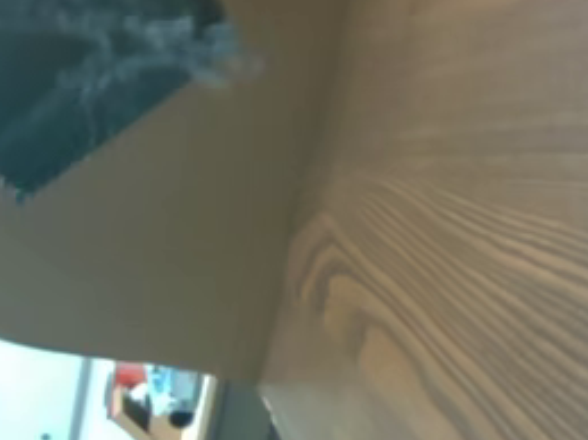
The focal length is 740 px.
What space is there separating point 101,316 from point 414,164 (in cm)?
49.0

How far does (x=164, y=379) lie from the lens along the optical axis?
6.797ft

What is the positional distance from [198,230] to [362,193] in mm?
290

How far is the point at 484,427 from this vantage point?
1.224 feet

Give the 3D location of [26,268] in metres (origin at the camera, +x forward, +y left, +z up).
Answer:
(0.871, 0.306, -0.058)

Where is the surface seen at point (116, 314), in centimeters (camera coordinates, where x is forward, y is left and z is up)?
(88.8, 20.8, -11.3)

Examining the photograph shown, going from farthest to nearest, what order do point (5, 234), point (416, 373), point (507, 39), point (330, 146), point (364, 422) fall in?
1. point (5, 234)
2. point (330, 146)
3. point (364, 422)
4. point (416, 373)
5. point (507, 39)

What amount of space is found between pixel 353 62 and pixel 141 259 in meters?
0.336

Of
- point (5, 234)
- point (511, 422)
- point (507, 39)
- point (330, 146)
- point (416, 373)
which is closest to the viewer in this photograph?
point (511, 422)

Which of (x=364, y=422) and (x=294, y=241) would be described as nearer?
(x=364, y=422)

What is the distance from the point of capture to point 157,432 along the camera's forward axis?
2038mm

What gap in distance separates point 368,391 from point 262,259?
0.377 metres

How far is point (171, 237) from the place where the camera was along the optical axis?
884 mm

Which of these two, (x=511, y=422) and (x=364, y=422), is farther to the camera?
(x=364, y=422)

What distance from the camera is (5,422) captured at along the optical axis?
2.170 metres

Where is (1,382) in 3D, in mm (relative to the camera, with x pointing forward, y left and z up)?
(2152, 836, -470)

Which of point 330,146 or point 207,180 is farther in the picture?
point 207,180

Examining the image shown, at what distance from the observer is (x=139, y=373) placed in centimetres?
210.7

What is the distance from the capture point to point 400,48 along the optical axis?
638mm

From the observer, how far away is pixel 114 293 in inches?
34.84

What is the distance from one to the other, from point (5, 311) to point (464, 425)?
25.27 inches

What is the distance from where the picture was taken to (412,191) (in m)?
0.541
